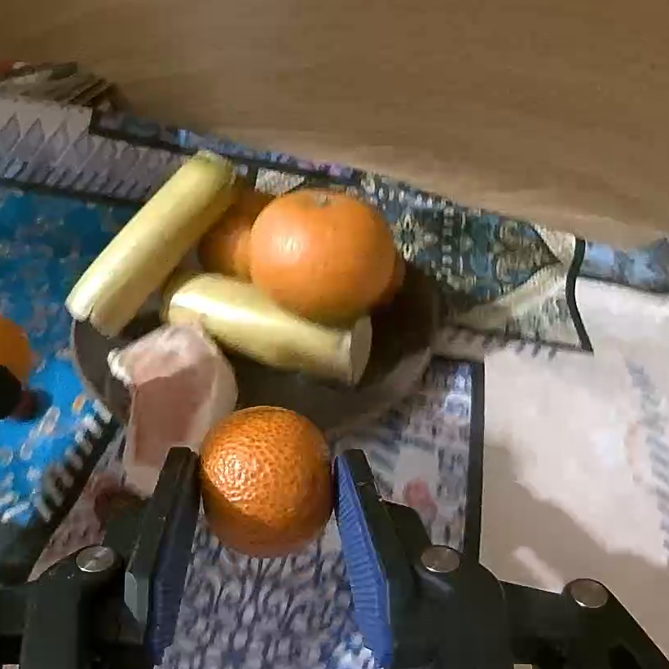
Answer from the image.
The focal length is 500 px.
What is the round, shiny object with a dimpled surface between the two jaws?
It is an orange citrus fruit, resembling a mandarin.
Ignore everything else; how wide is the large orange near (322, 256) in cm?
6.6 centimeters
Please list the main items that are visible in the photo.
Orange citrus fruits, yellow cylindrical pieces, a pinkish wedge, a dark plate, patterned cloth, gripper jaws
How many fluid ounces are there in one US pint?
16 US fluid ounces
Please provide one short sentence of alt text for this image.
A gripper holds a citrus fruit in front of a plate of produce on a patterned cloth.
